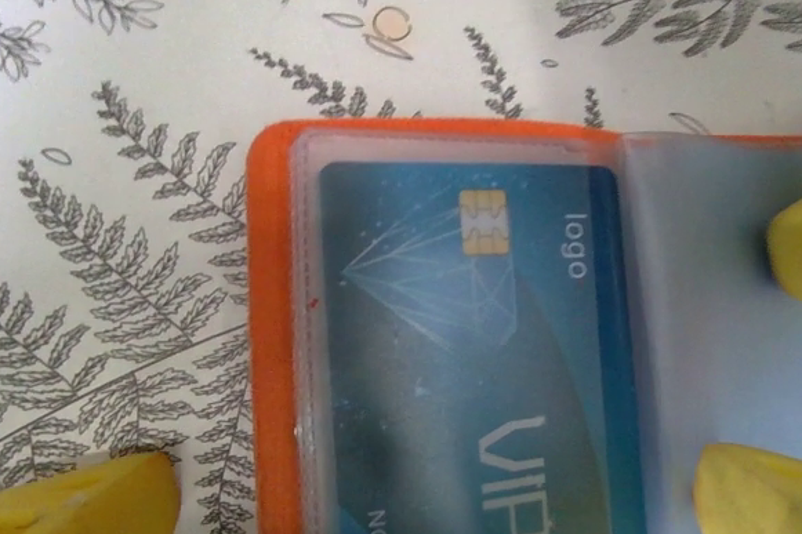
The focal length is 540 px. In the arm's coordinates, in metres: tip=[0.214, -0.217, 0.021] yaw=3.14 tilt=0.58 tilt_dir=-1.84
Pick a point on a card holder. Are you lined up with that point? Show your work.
Card holder: pixel (274, 362)
Going straight down, the gripper lands at: (433, 476)
Gap right in the image: about -0.027 m
Gap up in the image: about 0.021 m
Image right, in the arm's axes = (cos(yaw), sin(yaw)) = (cos(3.14), sin(3.14)) = (-1.000, 0.002)
Image up, in the arm's axes = (-sin(yaw), cos(yaw)) = (-0.002, -1.000)
Move = gap right * image right + gap up * image up = -0.027 * (-1.000, 0.002) + 0.021 * (-0.002, -1.000) = (0.027, -0.021) m
Goal = tip + move = (0.214, -0.217) + (0.027, -0.021) = (0.241, -0.238) m
Distance to move = sqrt(0.027^2 + (-0.021)^2) = 0.034 m
Lined up (within 0.02 m)? 0.034 >= 0.02, so no
